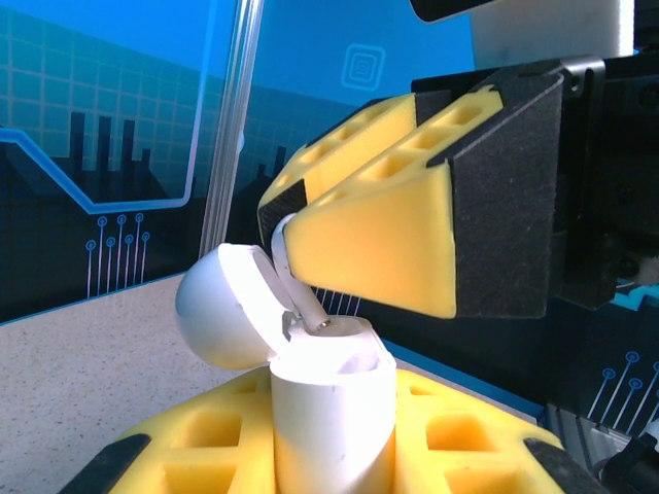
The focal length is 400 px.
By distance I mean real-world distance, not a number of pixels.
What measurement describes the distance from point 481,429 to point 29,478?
17.45 inches

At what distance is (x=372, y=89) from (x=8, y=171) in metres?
0.567

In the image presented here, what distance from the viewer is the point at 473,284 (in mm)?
90

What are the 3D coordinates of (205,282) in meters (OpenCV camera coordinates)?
(-0.023, 0.007, 0.074)

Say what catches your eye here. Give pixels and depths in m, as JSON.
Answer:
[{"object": "white case", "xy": [332, 412], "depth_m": 0.057}]

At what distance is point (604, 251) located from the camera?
0.106 metres

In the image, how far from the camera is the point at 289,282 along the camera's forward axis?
9.7 cm

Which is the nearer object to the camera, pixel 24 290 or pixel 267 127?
pixel 24 290

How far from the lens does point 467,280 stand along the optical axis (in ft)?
0.291

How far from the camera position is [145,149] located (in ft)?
2.292

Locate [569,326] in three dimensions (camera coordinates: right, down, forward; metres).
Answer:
(0.386, 0.129, 0.638)

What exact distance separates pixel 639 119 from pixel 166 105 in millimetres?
743

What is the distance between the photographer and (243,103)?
823mm

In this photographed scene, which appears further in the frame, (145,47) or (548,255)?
(145,47)

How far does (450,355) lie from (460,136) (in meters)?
0.709

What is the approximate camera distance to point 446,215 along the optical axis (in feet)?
0.268

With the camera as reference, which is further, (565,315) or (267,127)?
(267,127)

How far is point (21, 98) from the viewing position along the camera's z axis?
1.669 ft
